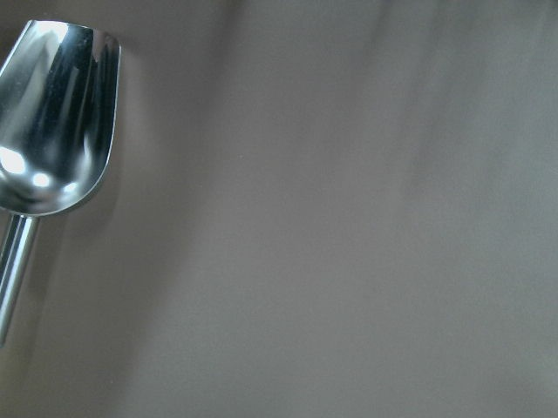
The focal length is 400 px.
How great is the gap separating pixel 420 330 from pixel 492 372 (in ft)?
0.23

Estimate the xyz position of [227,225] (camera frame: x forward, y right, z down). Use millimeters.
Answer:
(321, -42, 15)

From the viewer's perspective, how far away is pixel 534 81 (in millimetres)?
315

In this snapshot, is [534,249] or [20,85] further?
[534,249]

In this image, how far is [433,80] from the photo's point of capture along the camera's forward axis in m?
0.31

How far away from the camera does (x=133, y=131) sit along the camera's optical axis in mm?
314

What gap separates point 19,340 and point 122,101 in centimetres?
21.1

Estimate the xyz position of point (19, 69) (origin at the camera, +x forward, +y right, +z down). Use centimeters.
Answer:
(28.4, -18.4, -9.8)

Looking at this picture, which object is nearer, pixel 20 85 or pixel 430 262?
pixel 20 85

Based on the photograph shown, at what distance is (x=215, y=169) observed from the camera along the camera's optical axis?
1.041ft

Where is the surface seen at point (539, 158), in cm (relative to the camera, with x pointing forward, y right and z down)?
(32.0, 20.6, -4.0)

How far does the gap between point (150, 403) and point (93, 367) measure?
0.06 m

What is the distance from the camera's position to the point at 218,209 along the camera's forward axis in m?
0.32

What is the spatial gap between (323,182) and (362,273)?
0.08 m

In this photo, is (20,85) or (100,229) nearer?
(20,85)

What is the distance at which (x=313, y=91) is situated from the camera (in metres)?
0.31

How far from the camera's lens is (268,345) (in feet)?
1.08

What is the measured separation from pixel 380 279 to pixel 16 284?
0.27 m

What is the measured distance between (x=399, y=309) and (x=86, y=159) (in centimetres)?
26.8

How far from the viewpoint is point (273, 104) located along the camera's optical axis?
314 mm

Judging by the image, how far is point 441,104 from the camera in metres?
0.32
